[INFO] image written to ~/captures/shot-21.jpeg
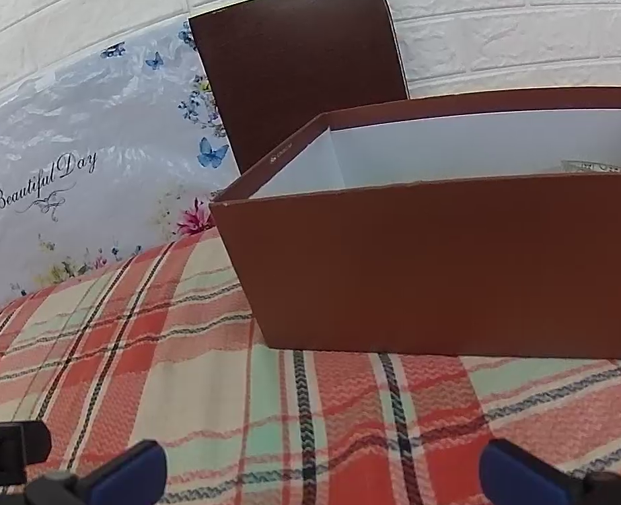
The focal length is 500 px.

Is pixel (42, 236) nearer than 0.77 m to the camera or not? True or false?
true

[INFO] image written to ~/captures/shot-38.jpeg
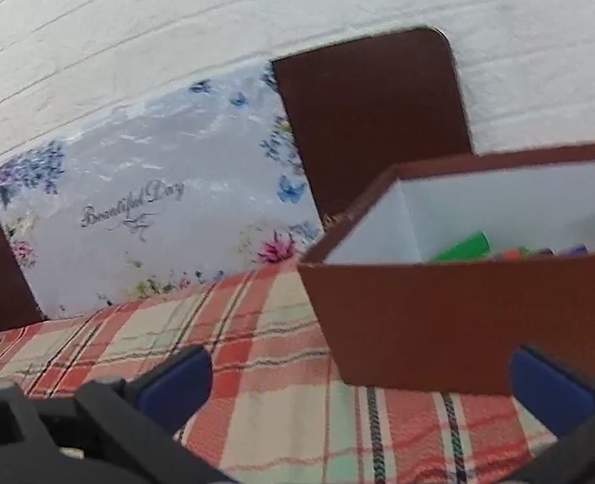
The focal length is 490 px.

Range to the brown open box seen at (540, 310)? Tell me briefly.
The depth is 0.227 m.

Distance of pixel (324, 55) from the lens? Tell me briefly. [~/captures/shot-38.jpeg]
Around 0.531 m.

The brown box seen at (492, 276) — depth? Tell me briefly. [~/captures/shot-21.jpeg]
Roughly 0.219 m.

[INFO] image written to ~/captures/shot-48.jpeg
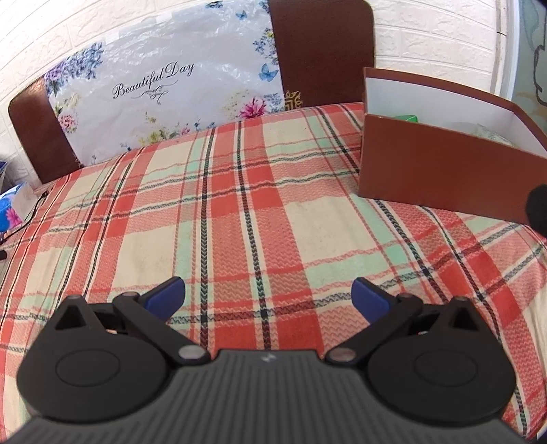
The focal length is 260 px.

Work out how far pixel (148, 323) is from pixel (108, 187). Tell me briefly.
Estimated: 0.355 m.

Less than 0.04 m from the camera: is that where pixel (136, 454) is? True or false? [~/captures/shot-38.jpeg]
false

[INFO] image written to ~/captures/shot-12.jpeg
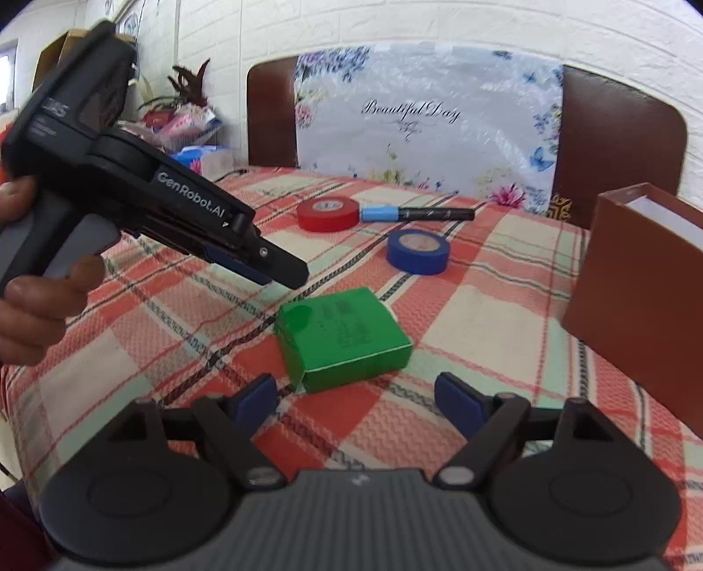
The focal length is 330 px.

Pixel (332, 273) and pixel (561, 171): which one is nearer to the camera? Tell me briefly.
Pixel (332, 273).

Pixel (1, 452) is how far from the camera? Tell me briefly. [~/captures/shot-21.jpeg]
Pixel (1, 452) sits about 0.118 m away.

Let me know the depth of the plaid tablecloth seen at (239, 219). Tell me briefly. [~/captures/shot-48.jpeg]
0.267 m.

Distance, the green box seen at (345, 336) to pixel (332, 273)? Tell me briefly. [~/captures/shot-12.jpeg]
0.102 m or so.

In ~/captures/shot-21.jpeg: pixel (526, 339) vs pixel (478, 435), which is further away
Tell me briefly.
Pixel (526, 339) sits farther back.

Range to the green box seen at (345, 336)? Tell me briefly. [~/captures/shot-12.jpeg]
Looks like 0.166 m.

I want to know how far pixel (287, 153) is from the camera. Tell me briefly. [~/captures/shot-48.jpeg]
I'd estimate 0.347 m.

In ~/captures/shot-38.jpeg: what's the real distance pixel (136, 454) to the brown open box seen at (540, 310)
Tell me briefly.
Straight line: 0.218 m.

